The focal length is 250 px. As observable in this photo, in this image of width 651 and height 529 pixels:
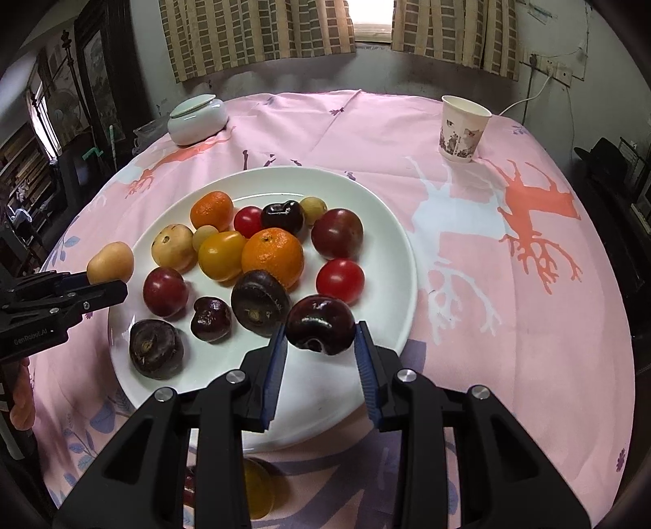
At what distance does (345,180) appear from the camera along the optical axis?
0.729ft

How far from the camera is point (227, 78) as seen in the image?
35.98 inches

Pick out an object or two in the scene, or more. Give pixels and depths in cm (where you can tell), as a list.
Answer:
- yellow fruit [258, 488]
- dark red cherry [320, 324]: 10.8 cm

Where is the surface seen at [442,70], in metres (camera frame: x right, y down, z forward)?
(0.459, -0.750, 0.658)

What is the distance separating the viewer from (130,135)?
3.507 ft

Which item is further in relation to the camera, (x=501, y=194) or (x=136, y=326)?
(x=501, y=194)

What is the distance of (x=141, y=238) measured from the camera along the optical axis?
0.675ft

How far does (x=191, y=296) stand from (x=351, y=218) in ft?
0.486

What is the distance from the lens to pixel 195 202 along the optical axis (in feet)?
0.785

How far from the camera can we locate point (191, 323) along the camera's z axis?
0.513ft

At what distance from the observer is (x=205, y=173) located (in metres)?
0.328

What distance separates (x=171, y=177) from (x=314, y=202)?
11.44 inches

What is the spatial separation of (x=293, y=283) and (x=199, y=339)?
3.17 inches

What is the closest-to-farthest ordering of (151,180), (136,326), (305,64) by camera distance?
1. (136,326)
2. (151,180)
3. (305,64)

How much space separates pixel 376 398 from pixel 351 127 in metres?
0.406

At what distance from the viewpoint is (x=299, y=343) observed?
112mm

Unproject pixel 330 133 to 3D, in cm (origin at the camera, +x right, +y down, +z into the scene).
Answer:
(1.3, -21.2, 36.2)

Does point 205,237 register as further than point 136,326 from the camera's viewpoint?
Yes
